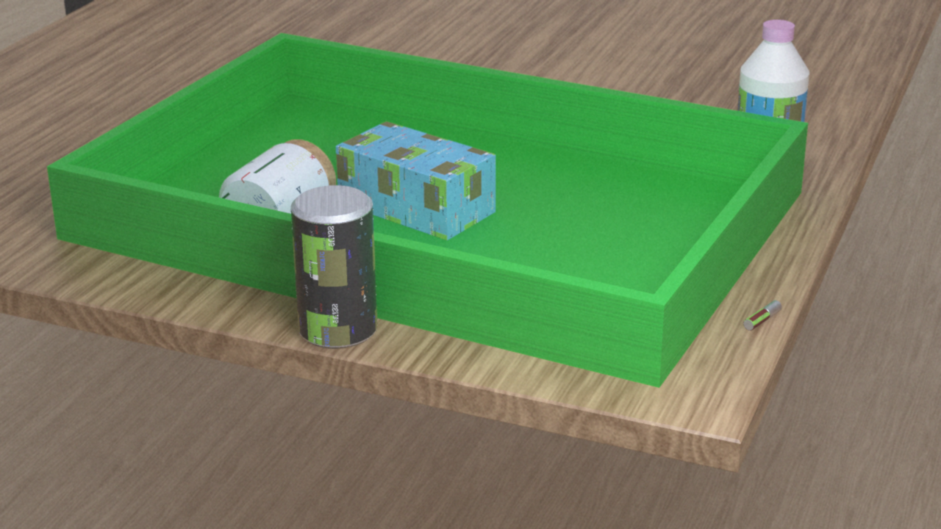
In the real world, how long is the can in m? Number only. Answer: 0.13
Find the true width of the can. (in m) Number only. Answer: 0.06
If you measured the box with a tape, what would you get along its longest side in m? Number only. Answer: 0.16
